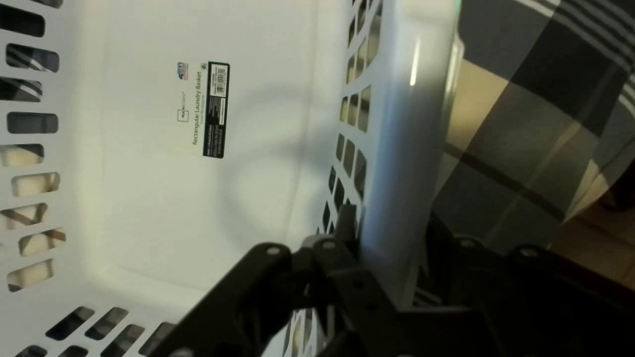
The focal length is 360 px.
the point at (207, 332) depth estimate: 3.4 in
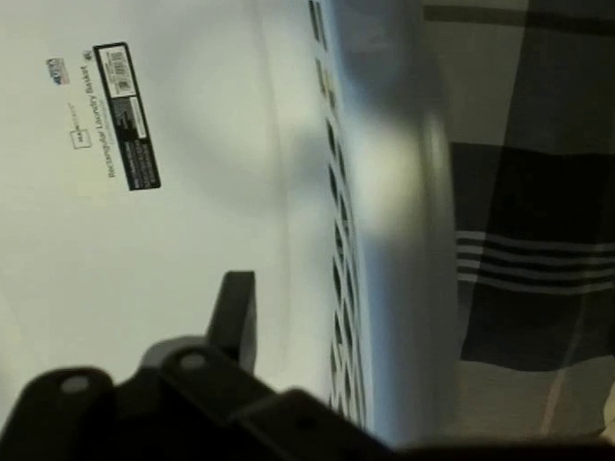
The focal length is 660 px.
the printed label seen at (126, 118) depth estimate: 17.3 in
